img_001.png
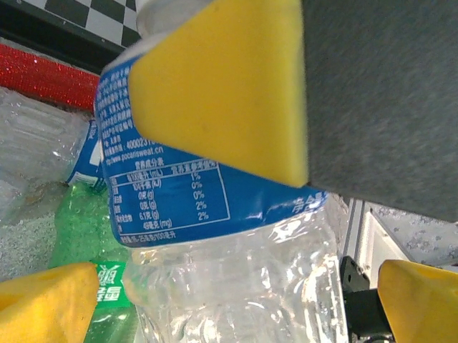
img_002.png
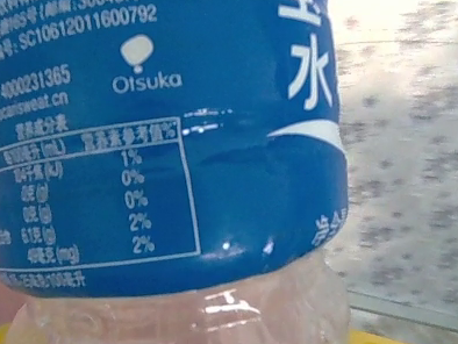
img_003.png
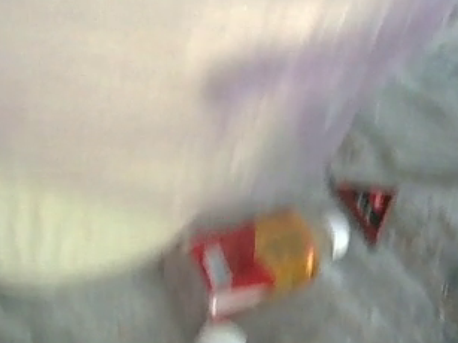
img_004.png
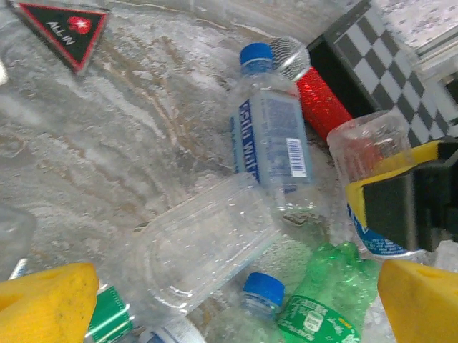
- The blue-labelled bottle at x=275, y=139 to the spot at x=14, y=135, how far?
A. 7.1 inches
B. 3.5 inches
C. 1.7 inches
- A
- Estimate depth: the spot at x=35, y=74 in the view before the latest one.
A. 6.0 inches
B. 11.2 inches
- A
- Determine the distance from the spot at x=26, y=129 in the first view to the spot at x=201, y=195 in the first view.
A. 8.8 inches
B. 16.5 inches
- A
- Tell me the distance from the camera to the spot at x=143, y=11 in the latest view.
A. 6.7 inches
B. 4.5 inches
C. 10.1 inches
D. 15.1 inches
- C
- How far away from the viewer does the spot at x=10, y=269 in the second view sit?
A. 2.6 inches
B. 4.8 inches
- A
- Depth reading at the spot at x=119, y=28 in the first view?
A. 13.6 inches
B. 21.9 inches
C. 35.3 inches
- A
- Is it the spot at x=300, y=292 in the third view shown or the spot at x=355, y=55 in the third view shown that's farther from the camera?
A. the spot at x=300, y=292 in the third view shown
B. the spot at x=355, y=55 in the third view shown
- A
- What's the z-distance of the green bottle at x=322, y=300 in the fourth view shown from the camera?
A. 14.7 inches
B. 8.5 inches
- B
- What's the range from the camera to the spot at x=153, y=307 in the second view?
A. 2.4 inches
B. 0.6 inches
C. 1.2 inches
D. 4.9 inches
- A
